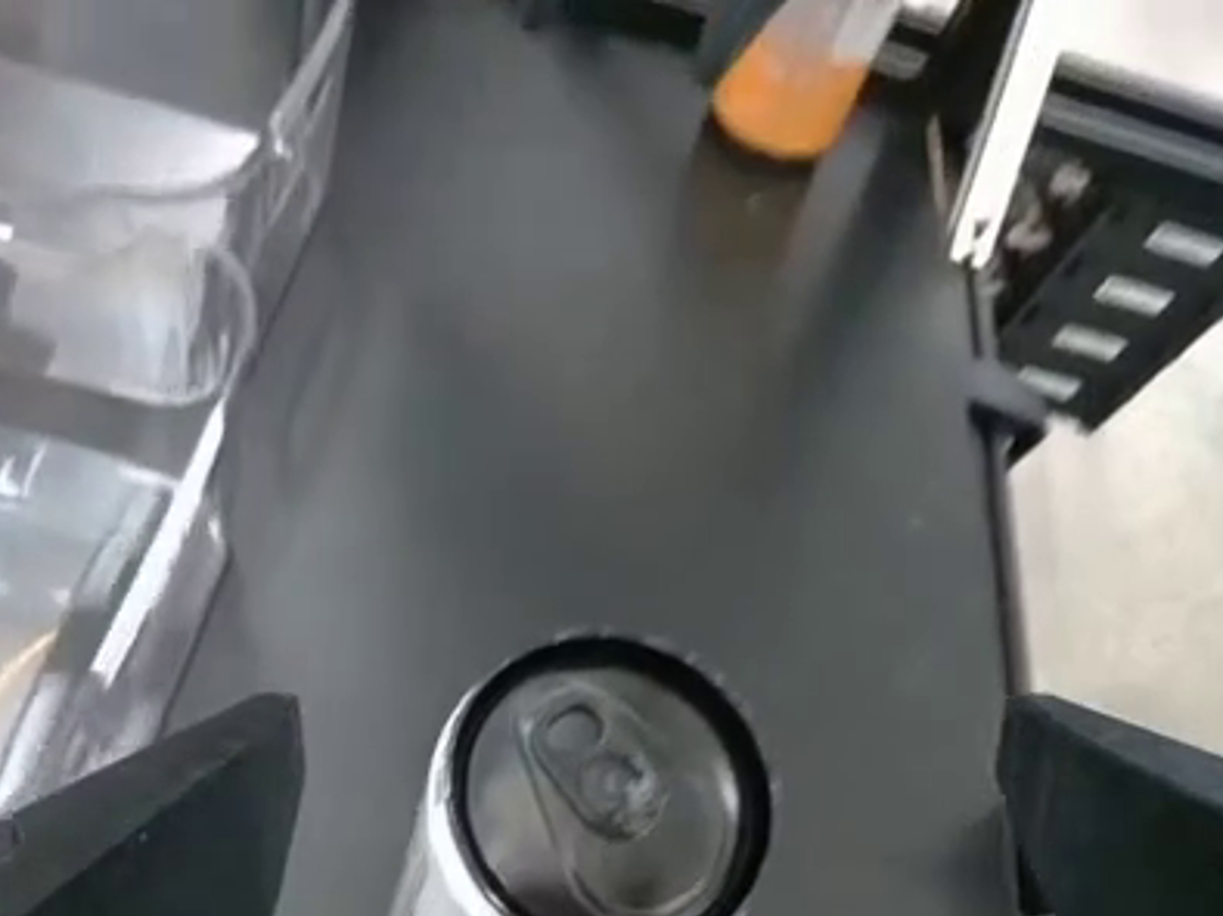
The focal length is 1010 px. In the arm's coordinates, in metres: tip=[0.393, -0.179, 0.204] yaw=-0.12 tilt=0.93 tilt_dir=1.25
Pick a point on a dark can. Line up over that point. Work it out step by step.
Dark can: pixel (597, 805)
Spot straight below the gripper: (543, 877)
Error right in the image ≈ 0.009 m
Error up in the image ≈ 0.012 m
Image right, in the arm's axes = (cos(yaw), sin(yaw)) = (cos(-0.12), sin(-0.12)) = (0.993, -0.120)
Image up, in the arm's axes = (-sin(yaw), cos(yaw)) = (0.120, 0.993)
Move = error right · image right + error up · image up = 0.009 · (0.993, -0.120) + 0.012 · (0.120, 0.993) = (0.010, 0.011) m
Target = tip + move = (0.393, -0.179) + (0.010, 0.011) = (0.403, -0.168) m
Distance to move = √(0.010² + 0.011²) = 0.015 m
Lined up before moving (within 0.02 m)? 0.015 < 0.02, so yes
